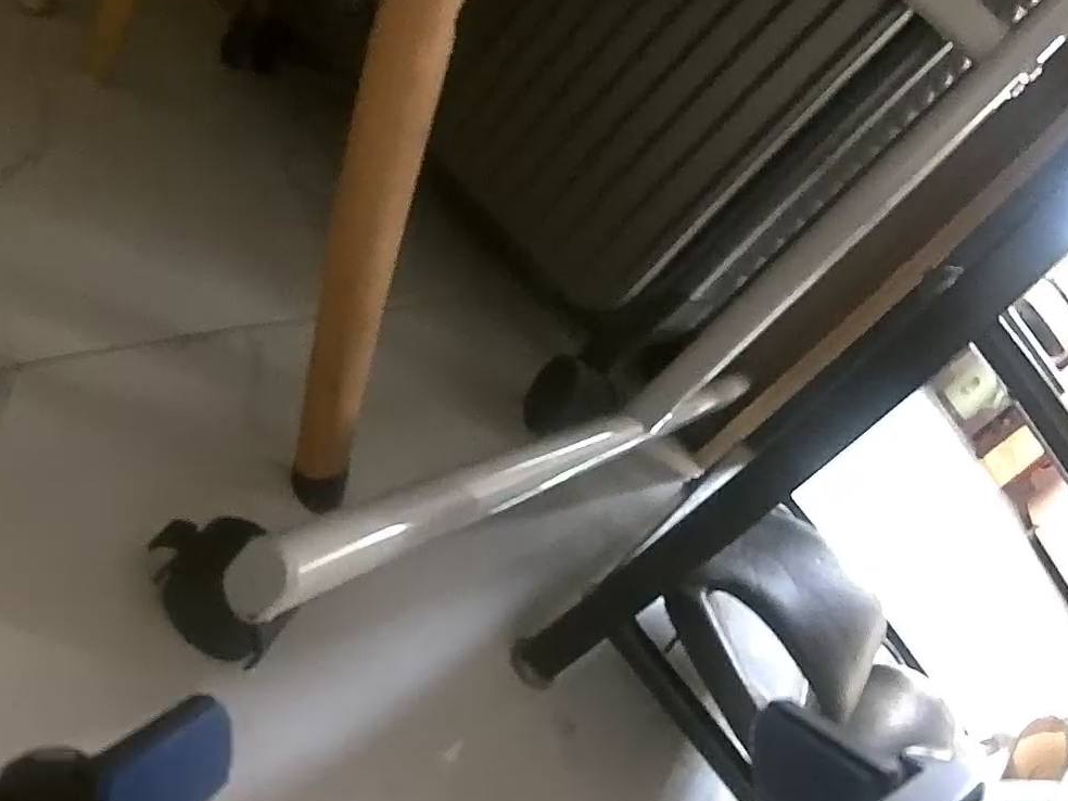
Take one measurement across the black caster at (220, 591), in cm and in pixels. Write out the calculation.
Actual size ≈ 5.2 cm
Opposite edges: (201, 527), (242, 661)
Size in pixels = √((242 - 201)² + (661 - 527)²) = 140 px
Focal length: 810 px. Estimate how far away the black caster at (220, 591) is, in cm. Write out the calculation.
Depth = focal length · actual size / size in pixels = 810 · 5.2 / 140 = 30.1 cm
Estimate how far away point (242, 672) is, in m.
0.294
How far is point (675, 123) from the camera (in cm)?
41.8
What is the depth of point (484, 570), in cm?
41.5
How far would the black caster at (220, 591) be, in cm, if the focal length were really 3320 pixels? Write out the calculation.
Depth = focal length · actual size / size in pixels = 3320 · 5.2 / 140 = 123.3 cm
